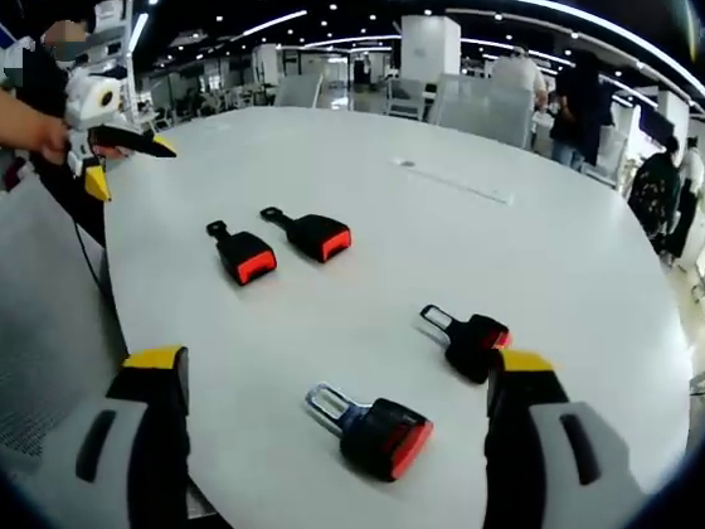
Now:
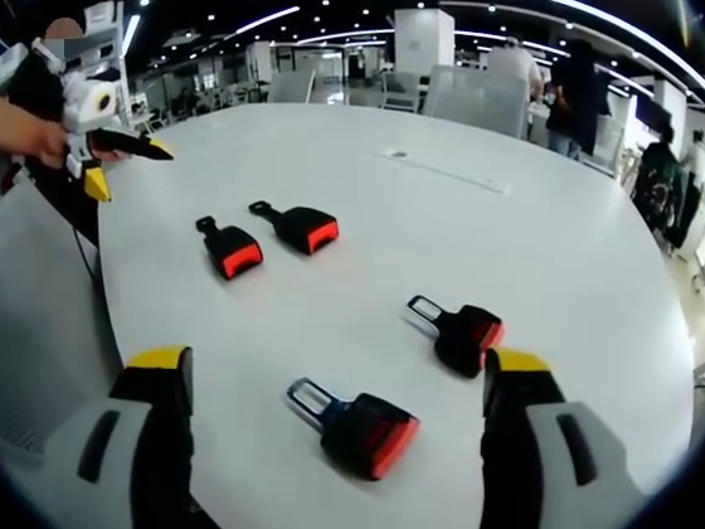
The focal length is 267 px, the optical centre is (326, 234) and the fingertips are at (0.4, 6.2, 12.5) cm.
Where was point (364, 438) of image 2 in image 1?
[383, 441]
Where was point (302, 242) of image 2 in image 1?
[316, 250]
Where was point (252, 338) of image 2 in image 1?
[267, 344]
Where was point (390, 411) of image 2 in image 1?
[407, 415]
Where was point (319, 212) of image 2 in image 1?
[331, 220]
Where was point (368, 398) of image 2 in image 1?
[385, 403]
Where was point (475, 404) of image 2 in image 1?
[481, 407]
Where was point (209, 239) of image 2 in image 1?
[221, 244]
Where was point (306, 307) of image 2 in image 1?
[320, 314]
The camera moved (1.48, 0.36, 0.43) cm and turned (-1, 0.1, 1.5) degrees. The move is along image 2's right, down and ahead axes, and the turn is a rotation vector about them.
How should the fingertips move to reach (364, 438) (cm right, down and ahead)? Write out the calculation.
Match in image 1: (383, 441)
Lens distortion: too large to triangulate
Depth by eye: about 12.0 cm
Right of the camera: about 2.2 cm
Down from the camera: about 11.8 cm
From the fingertips = (right, down, depth) - fingertips = (2.2, 11.8, 12.0) - (0.4, 6.2, 12.5) = (1.8, 5.6, -0.5) cm
Would closing now pinch that exact spot? no
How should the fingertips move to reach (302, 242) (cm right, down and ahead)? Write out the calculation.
Match in image 1: (316, 250)
Lens distortion: small
Without the rotation = (316, 250) rotated by (1, -0.1, -1.5) degrees = (316, 246)
Shift in x = 316 - 302 = 14 px
Pixels from centre = 316 - 326 = -10 px
Depth = (focal length * move right - pixels from centre * move ahead) / shift = (267 * 1.48 - (-10) * 0.43) / 14 = (395.16 - (-4.3)) / 14 = 399.46 / 14 = 28.5 cm
Right of the camera = (x - centre x) * depth / focal length = (302 - 326) * 28.5 / 267 = -2.6 cm
Down from the camera = (y - centre y) * depth / focal length = (242 - 234) * 28.5 / 267 = 0.9 cm
From the fingertips = (right, down, depth) - fingertips = (-2.6, 0.9, 28.5) - (0.4, 6.2, 12.5) = (-3.0, -5.3, 16.0) cm
Would closing now pinch that exact spot? no
